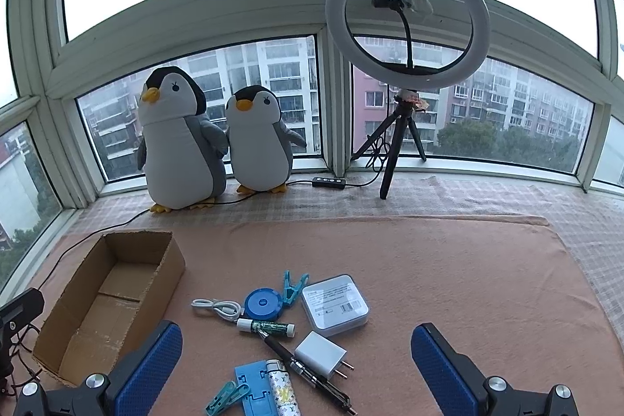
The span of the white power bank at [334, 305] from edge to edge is 2.7 inches.
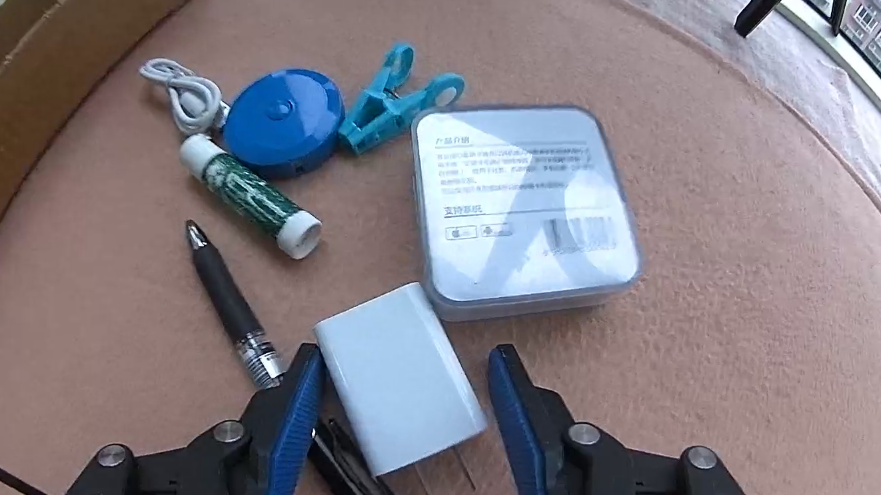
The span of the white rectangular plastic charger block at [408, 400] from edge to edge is 1.3 inches.
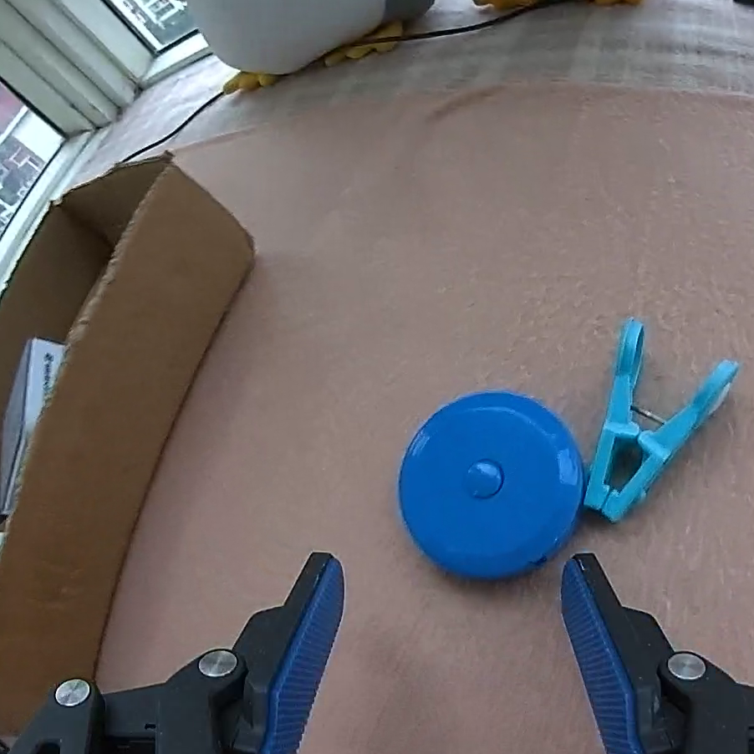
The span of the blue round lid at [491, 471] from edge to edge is 1.9 inches.
